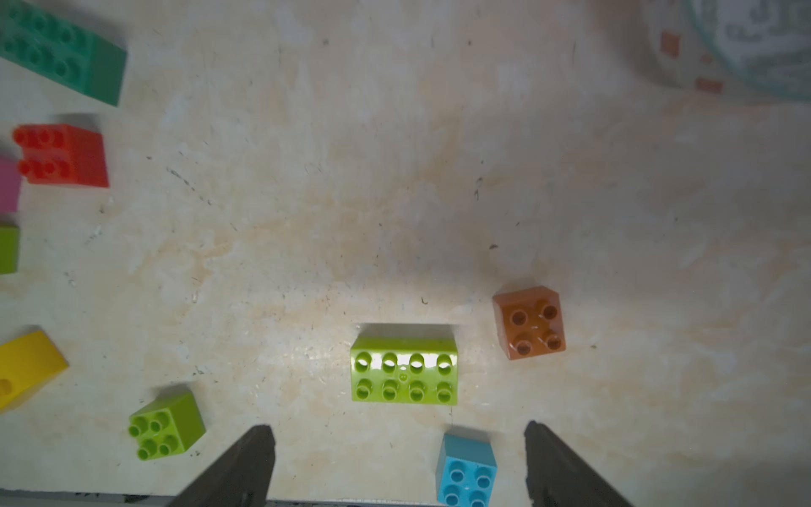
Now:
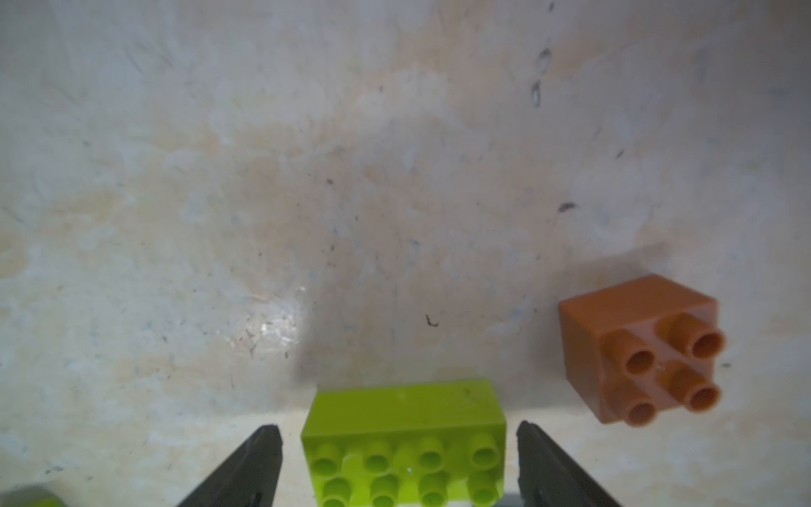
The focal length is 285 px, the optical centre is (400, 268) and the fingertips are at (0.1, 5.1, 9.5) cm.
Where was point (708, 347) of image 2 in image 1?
[550, 313]
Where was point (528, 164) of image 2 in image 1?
[474, 225]
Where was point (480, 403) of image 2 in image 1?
[446, 346]
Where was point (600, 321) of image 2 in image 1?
[506, 301]
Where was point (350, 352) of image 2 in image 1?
[379, 314]
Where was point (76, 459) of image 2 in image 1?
[212, 366]
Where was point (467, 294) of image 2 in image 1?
[443, 287]
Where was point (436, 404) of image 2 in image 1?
[422, 345]
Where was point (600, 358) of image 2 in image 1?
[506, 319]
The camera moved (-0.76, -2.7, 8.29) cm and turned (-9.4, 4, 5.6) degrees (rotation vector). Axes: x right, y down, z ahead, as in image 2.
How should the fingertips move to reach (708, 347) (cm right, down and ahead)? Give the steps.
Same point in image 1: (550, 313)
Lens distortion: small
With the camera's turn undone = (550, 313) rotated by (9.4, -4, -5.6) degrees = (526, 252)
Parallax in x = 526 - 708 = -182 px
Pixels from centre = 526 - 400 = 126 px
Depth = (focal length * move right - pixels from centre * move ahead) / parallax = (285 * (-0.76) - 126 * 8.29) / (-182) = (-216.6 - 1044.54) / (-182) = -1261.14 / (-182) = 6.9 cm
Right of the camera = (x - centre x) * depth / focal length = (708 - 400) * 6.9 / 285 = 7.5 cm
Down from the camera = (y - centre y) * depth / focal length = (347 - 268) * 6.9 / 285 = 1.9 cm
From the fingertips = (right, down, depth) - fingertips = (7.5, 1.9, 6.9) - (0.1, 5.1, 9.5) = (7.4, -3.2, -2.6) cm
Between the fingers? no
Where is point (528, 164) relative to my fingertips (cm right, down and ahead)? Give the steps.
Same point in image 1: (474, 225)
Lens distortion: small
With the camera's turn undone = (474, 225) rotated by (9.4, -4, -5.6) degrees = (449, 170)
Parallax in x = 449 - 528 = -79 px
Pixels from centre = 449 - 400 = 49 px
Depth = (focal length * move right - pixels from centre * move ahead) / parallax = (285 * (-0.76) - 49 * 8.29) / (-79) = (-216.6 - 406.21) / (-79) = -622.81 / (-79) = 7.9 cm
Right of the camera: about 3.6 cm
Down from the camera: about -2.7 cm
From the fingertips = (right, down, depth) - fingertips = (3.6, -2.7, 7.9) - (0.1, 5.1, 9.5) = (3.5, -7.8, -1.6) cm
Between the fingers? no
